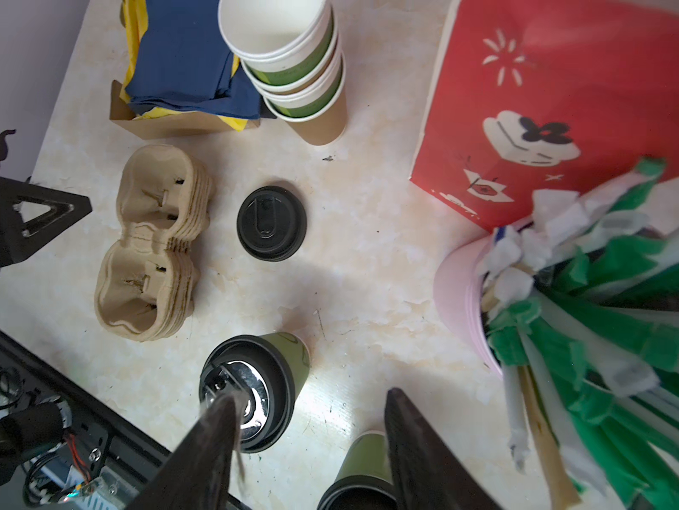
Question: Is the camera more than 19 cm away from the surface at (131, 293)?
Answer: Yes

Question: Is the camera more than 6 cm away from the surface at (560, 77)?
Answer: Yes

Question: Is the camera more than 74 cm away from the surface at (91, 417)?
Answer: No

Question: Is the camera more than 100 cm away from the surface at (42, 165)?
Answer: No

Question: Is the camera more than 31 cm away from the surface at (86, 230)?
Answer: Yes

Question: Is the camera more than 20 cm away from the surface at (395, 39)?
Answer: Yes

